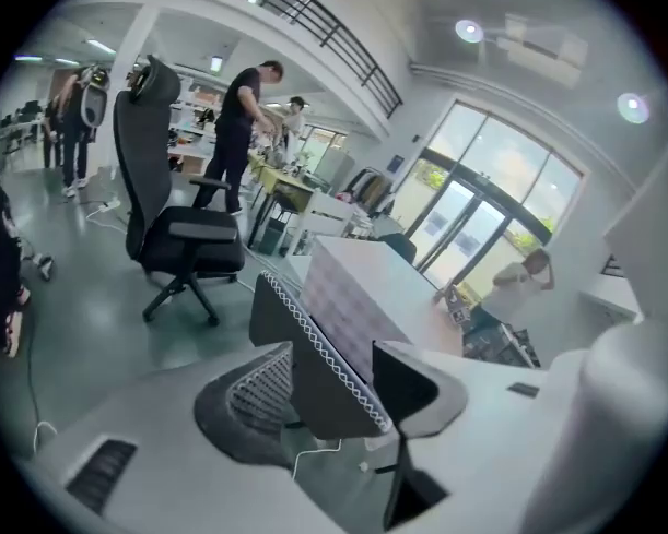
- Please tell me the depth of the spot at (407, 200) as seen from the camera.
- The camera is 3.69 m from the spot at (407, 200).
- Work out how far the spot at (316, 130) is from the camera's viewpoint.
- Close to 5.17 m.
- Find the depth of the spot at (293, 217).
- I'd say 2.02 m.
- How far is the spot at (332, 402) from where the picture was taken?
- I'd say 0.20 m.
- If I'm looking through this camera, how far away is the spot at (471, 247)?
- About 2.91 m from the camera.
- How far away from the viewer does the spot at (364, 216) sit?
- It's 3.43 m away.
